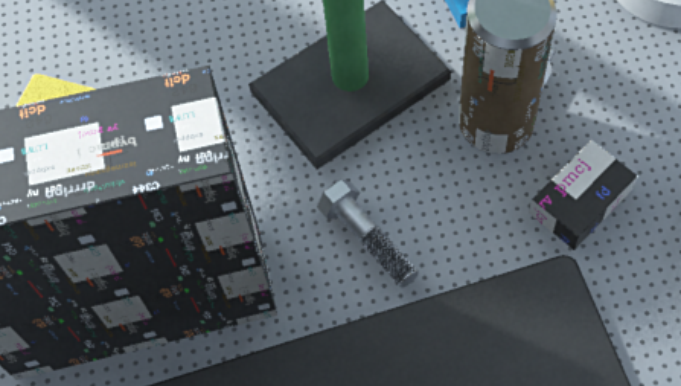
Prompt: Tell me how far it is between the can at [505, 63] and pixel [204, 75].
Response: About 0.186 m.

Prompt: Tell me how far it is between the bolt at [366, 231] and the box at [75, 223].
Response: About 0.217 m.

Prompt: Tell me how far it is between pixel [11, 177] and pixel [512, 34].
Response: About 0.282 m.

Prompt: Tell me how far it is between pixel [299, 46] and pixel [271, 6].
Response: About 0.042 m.

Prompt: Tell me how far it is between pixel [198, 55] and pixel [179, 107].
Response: About 0.256 m.

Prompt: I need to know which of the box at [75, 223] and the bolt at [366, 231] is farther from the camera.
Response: The bolt.

